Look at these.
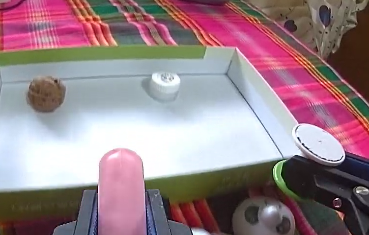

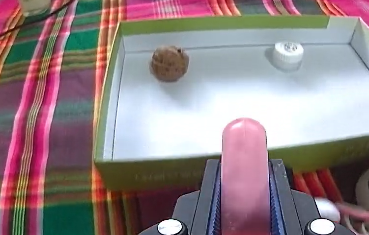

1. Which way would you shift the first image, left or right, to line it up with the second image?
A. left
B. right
B.
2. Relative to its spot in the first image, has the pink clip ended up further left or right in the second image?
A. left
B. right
B.
